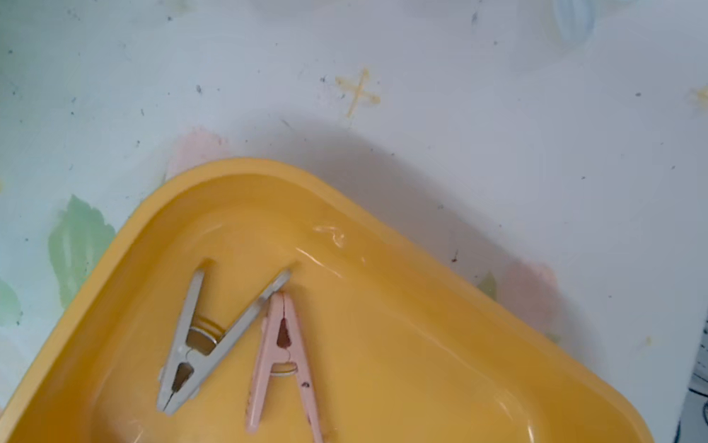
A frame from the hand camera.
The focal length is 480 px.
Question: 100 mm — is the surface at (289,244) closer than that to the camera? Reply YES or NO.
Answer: NO

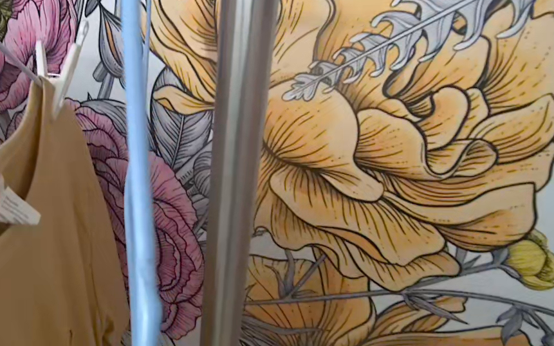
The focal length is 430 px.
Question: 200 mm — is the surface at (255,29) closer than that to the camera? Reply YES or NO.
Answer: YES

